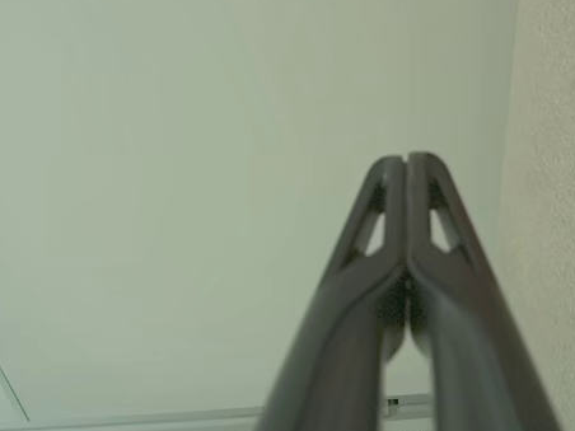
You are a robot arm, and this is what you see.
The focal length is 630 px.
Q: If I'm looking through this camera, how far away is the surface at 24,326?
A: It's roughly 1149 mm from the lens.
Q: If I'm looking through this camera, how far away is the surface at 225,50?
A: It's roughly 810 mm from the lens.
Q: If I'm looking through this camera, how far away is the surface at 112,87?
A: It's roughly 855 mm from the lens.
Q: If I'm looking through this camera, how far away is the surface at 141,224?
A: It's roughly 1002 mm from the lens.
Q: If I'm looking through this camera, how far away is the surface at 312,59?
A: It's roughly 809 mm from the lens.
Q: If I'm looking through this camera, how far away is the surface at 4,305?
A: It's roughly 1122 mm from the lens.
